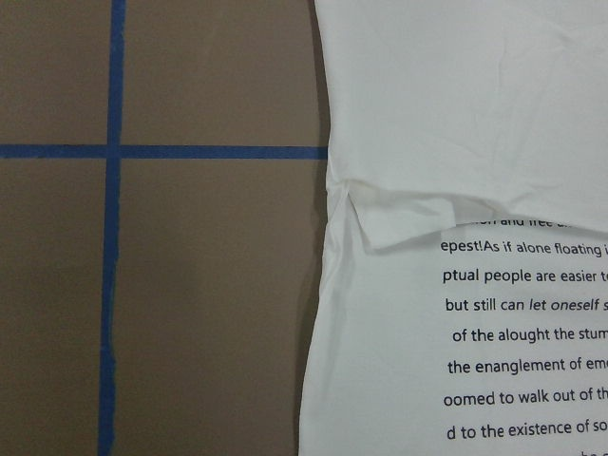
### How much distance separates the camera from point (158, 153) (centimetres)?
That's 31.7cm.

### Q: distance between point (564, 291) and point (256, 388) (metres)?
The distance is about 0.246m.

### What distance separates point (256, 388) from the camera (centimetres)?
Around 29.9cm.

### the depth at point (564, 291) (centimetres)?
34.3cm or so.

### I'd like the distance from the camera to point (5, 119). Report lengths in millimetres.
It's about 305mm away.

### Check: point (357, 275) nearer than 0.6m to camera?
Yep

